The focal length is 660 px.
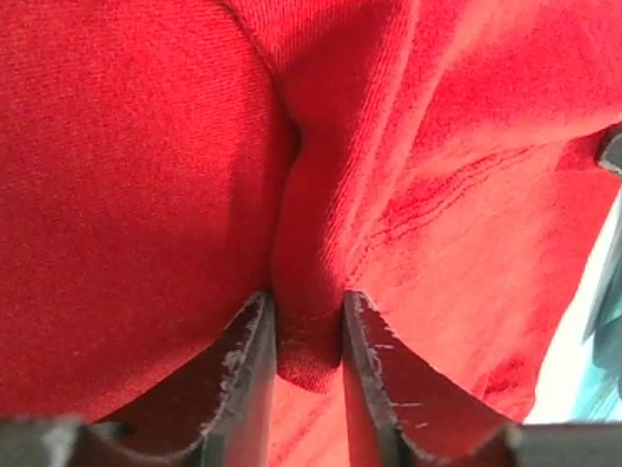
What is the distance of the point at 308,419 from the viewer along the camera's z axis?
182 mm

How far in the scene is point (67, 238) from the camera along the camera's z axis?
3.85 inches

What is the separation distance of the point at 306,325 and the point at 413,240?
0.178 feet

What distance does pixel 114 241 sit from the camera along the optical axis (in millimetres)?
104

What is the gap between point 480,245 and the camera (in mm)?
222

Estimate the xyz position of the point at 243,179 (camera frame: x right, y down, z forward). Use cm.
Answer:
(-1.3, -1.0, 12.2)

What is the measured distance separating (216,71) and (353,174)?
0.112 feet

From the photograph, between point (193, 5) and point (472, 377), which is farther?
point (472, 377)

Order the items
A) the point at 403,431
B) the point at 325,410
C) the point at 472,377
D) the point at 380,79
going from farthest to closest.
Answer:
the point at 472,377, the point at 325,410, the point at 380,79, the point at 403,431

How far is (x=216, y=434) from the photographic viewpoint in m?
0.071

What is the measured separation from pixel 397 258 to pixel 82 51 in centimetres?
11.2

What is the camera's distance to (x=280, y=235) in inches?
5.23

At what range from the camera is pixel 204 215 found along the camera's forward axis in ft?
0.384

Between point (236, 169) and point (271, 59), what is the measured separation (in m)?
0.021

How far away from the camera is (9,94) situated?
8.2 cm

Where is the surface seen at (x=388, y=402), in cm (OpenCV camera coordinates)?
(1.0, 2.2, 8.4)

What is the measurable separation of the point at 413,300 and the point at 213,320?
0.086 meters

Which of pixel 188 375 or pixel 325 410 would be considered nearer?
pixel 188 375

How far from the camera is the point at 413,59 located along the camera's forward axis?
0.140 m

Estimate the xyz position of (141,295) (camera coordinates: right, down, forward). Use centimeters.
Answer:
(-3.0, 1.1, 11.3)

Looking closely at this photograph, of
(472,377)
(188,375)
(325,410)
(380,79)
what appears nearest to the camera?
(188,375)

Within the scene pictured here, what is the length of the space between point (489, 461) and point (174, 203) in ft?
0.265

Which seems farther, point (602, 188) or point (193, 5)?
point (602, 188)
